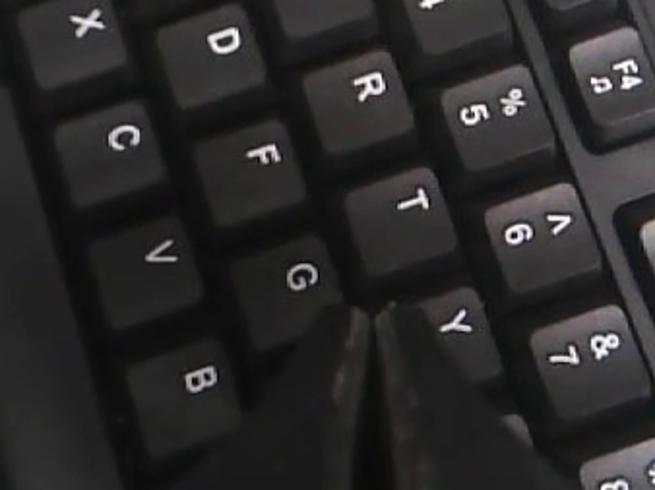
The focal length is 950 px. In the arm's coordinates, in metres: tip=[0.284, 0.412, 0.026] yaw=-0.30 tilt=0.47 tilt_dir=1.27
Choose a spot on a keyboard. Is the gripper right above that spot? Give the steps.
Keyboard: pixel (190, 41)
Where the gripper would land: (366, 406)
Error right in the picture ≈ -0.027 m
Error up in the picture ≈ 0.054 m
Picture right, in the arm's axes = (cos(yaw), sin(yaw)) = (cos(-0.30), sin(-0.30)) = (0.955, -0.296)
Picture up, in the arm's axes = (-sin(yaw), cos(yaw)) = (0.296, 0.955)
Move = error right × picture right + error up × picture up = -0.027 × (0.955, -0.296) + 0.054 × (0.296, 0.955) = (-0.010, 0.060) m
Goal = tip + move = (0.284, 0.412) + (-0.010, 0.060) = (0.274, 0.472) m
Length of the move = √((-0.010)² + 0.060²) = 0.061 m
Lined up (within 0.02 m)? 0.061 ≥ 0.02, so no
